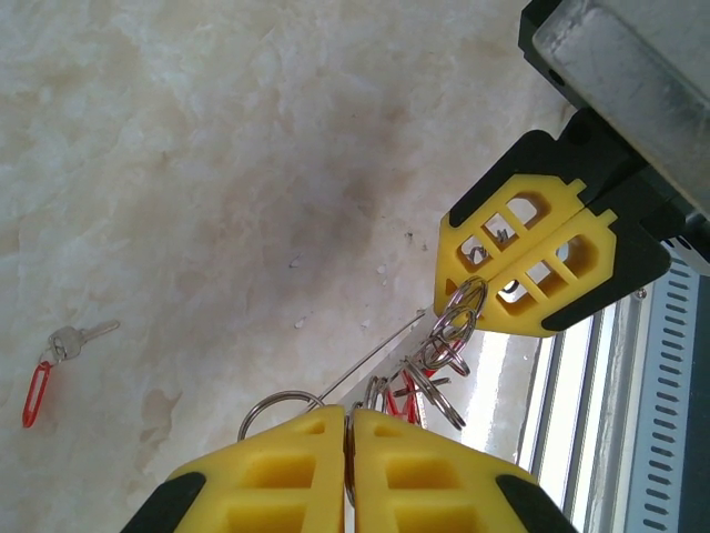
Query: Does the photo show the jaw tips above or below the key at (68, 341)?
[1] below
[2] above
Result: 1
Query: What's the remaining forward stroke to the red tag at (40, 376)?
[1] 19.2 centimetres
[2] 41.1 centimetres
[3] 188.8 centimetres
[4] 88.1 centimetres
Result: 1
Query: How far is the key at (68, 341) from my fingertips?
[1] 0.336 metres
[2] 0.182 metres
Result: 1
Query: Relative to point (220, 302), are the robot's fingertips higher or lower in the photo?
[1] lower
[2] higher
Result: 1
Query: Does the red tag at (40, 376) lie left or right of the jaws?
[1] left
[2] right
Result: 1
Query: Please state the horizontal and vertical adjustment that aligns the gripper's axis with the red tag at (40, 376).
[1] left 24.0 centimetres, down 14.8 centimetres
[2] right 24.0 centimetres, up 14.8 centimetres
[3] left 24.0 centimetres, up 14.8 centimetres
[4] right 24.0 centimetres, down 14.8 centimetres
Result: 1
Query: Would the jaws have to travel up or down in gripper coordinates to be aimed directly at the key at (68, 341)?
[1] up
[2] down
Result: 2
